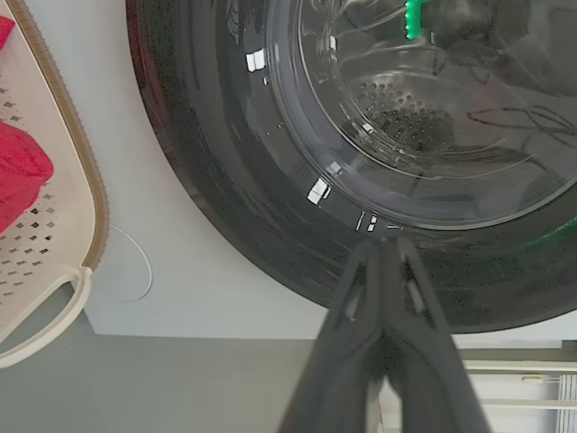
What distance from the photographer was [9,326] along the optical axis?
1.328 ft

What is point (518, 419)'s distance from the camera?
4.099 feet

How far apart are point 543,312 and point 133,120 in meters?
0.376

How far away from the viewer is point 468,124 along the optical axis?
0.361 metres

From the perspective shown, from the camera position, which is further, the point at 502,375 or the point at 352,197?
the point at 502,375

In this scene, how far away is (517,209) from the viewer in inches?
14.30

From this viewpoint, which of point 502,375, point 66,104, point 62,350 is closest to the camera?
point 66,104

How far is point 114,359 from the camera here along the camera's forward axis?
67.4 centimetres

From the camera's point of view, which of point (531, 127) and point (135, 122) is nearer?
point (531, 127)

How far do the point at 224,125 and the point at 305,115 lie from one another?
68 millimetres

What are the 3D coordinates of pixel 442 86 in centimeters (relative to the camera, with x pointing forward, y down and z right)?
(35.6, -10.2, 11.9)

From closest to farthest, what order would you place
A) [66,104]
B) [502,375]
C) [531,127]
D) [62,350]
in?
[531,127] < [66,104] < [62,350] < [502,375]

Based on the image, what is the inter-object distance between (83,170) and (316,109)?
20.5cm

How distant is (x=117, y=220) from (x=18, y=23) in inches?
7.70

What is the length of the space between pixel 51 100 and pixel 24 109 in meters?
0.026

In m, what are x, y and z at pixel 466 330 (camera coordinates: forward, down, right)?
(0.387, 0.096, 0.145)

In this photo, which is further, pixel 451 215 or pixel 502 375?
pixel 502 375

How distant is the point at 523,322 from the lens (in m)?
0.365

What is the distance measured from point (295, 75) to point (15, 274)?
27.9 cm

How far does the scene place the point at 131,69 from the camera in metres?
0.416

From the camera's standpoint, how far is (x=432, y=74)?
355mm

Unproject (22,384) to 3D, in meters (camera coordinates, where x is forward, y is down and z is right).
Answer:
(0.549, 0.163, -0.255)

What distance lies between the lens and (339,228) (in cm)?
40.8
